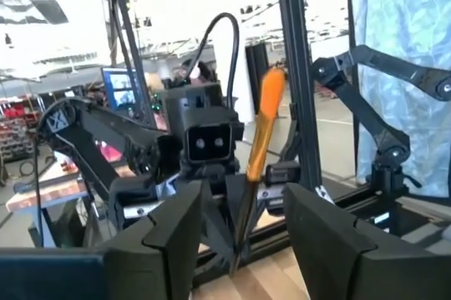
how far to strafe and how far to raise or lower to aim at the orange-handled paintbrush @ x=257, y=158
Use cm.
Shift 0.6 centimeters to the right and 1.0 centimeters up.
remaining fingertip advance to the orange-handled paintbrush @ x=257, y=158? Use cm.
2.0 centimeters ahead.
